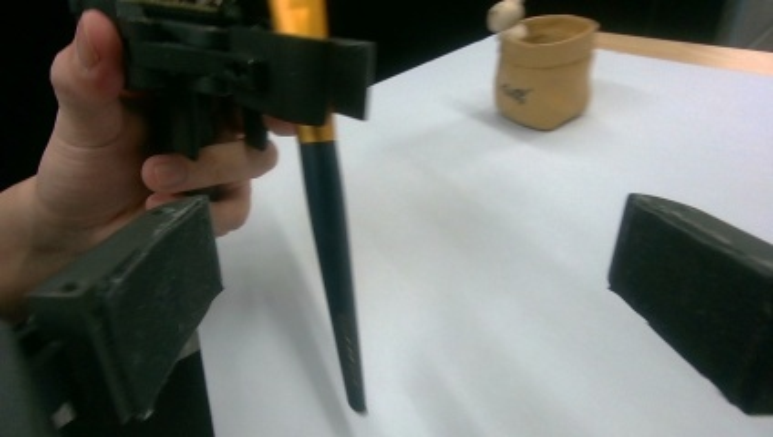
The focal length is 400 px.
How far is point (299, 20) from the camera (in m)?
0.113
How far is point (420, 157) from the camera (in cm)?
36.4
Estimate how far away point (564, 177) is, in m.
0.297
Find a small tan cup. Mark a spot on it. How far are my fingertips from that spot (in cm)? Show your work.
Where the fingertips would meet: pixel (417, 241), depth: about 11.2 cm
Small tan cup: pixel (544, 71), depth: about 32.0 cm
Forward = object depth - fingertip depth = 32.0 - 11.2 = 20.8 cm
Right of the fingertips: about 12.0 cm
Down from the fingertips: about -12.5 cm
Total distance = sqrt(forward^2 + right^2 + down^2) = sqrt(20.8^2 + 12.0^2 + (-12.5)^2) = 27.1 cm
